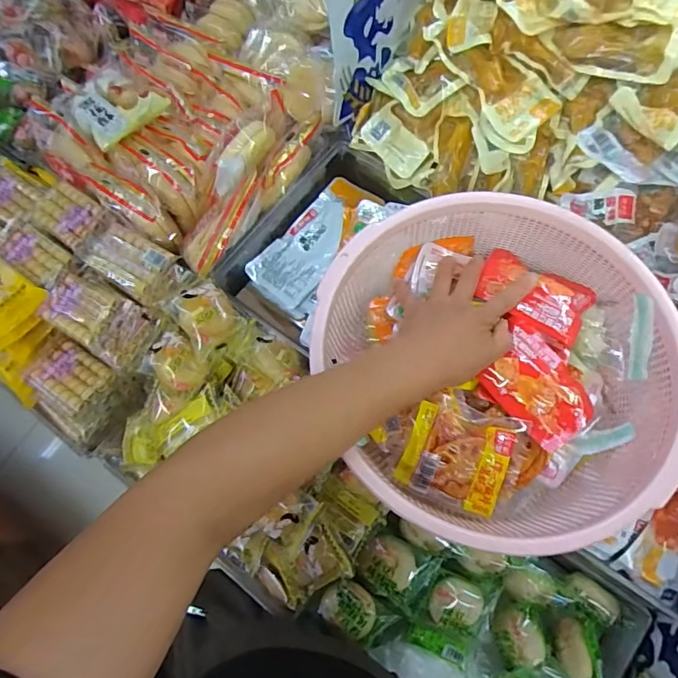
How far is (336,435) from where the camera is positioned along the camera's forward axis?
32.8 cm

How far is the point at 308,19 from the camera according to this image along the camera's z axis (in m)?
0.61

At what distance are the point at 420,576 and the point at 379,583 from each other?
45 mm

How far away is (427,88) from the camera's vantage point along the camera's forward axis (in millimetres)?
570

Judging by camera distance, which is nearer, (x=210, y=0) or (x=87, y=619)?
(x=87, y=619)

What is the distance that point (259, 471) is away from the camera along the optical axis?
0.955ft

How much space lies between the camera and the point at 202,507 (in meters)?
0.27

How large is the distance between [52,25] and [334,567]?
762mm

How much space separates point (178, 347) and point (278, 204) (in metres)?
0.20

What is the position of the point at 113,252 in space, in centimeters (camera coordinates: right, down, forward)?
(-24.8, -9.5, 53.6)

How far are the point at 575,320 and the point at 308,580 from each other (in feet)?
1.23

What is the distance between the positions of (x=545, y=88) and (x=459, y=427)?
0.38 metres

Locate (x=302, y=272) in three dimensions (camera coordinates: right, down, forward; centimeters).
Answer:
(-4.5, -8.1, 59.4)

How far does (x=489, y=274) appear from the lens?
1.625 ft

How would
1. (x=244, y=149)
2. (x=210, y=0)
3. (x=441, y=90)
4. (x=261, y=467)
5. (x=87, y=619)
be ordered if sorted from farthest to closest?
(x=210, y=0), (x=441, y=90), (x=244, y=149), (x=261, y=467), (x=87, y=619)

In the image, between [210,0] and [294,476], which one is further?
[210,0]

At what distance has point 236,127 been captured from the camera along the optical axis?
0.52 m

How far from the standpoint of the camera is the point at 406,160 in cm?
57.4

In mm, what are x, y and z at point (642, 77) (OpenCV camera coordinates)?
(303, -262, 487)

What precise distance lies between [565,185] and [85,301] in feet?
1.76

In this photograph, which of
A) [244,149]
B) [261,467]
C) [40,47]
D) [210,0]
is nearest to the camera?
[261,467]

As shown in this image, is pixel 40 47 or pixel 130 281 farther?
pixel 40 47

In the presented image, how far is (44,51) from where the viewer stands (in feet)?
2.09
